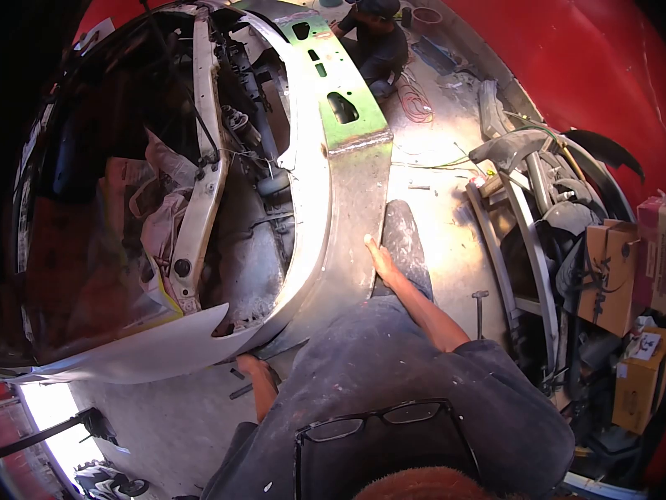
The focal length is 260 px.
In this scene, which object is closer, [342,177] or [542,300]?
[342,177]

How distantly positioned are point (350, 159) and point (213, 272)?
0.503 metres

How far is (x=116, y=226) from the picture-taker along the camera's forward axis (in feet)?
1.541

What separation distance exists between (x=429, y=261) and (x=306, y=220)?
3.741 feet

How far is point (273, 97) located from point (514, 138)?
1.429 metres

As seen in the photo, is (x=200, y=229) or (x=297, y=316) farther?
(x=297, y=316)

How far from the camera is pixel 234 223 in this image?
0.655 m

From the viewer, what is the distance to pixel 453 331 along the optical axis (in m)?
0.458

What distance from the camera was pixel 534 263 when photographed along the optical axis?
2.956ft

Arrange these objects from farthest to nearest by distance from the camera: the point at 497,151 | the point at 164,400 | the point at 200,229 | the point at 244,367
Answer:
the point at 164,400 > the point at 497,151 > the point at 244,367 > the point at 200,229

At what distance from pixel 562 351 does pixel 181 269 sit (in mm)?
1493

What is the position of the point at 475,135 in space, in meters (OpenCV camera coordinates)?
(1.025, -0.835, 1.508)

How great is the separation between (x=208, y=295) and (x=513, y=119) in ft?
7.393

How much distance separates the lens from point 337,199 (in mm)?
693

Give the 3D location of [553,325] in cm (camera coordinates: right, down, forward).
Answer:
(104.2, 34.3, 83.0)

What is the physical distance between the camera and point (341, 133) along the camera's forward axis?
708 millimetres

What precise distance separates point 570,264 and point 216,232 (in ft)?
4.535

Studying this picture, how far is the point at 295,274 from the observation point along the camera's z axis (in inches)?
25.09

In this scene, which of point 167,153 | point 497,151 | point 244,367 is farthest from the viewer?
point 497,151

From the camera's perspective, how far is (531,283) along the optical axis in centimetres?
137.1

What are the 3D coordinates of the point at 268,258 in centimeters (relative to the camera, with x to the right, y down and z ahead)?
(-18.0, 2.4, 70.1)

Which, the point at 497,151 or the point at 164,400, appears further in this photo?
the point at 164,400

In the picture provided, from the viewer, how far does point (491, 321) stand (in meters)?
1.427
